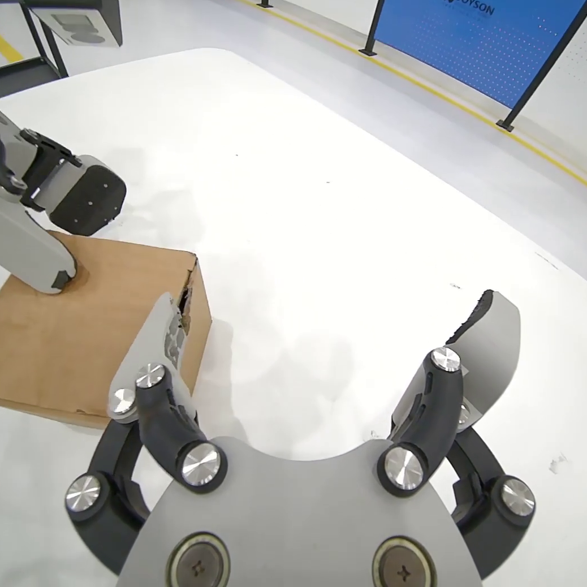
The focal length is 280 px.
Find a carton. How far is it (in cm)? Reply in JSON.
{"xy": [80, 328], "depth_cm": 12.0}
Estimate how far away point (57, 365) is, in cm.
11.3
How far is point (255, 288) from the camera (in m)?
0.23
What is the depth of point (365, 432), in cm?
18.3
